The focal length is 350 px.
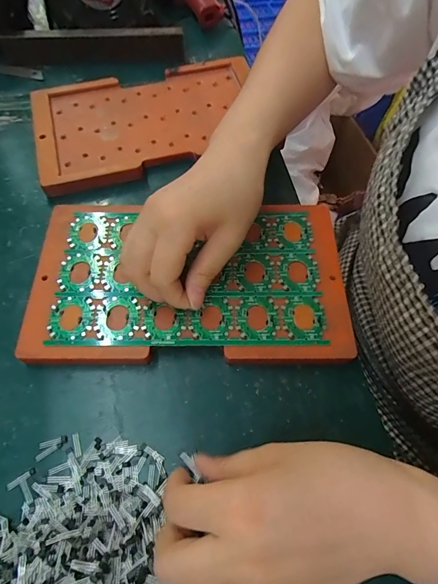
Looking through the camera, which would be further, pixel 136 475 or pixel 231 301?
pixel 231 301

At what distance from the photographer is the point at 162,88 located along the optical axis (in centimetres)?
39.3

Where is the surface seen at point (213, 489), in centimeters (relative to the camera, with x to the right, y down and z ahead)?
(-0.3, 9.7, 17.1)

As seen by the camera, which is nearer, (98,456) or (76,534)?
(76,534)

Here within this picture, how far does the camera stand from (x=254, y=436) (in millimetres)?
236

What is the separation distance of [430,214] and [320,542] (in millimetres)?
177

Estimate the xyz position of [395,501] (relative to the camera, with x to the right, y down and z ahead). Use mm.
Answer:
(83, 99, 164)

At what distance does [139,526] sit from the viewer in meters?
0.203

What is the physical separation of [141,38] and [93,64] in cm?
6.4

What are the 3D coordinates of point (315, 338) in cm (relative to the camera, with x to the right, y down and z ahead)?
(6.9, 3.4, 25.4)

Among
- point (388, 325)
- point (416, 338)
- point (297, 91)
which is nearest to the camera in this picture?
point (416, 338)

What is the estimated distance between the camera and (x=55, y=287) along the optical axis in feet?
0.884

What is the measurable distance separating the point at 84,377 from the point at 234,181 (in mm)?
174

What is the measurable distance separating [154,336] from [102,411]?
0.063 metres

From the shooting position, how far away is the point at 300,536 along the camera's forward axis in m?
0.155

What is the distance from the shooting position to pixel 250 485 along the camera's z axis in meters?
0.165

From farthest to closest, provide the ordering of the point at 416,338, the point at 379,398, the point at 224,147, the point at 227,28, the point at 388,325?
the point at 227,28 → the point at 379,398 → the point at 224,147 → the point at 388,325 → the point at 416,338

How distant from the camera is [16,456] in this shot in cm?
22.6

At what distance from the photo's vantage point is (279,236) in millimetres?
296

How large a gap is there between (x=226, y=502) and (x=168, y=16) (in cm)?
55.5

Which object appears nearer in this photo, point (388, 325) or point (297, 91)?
point (388, 325)

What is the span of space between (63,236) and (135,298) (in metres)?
0.087

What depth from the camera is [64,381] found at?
250 millimetres
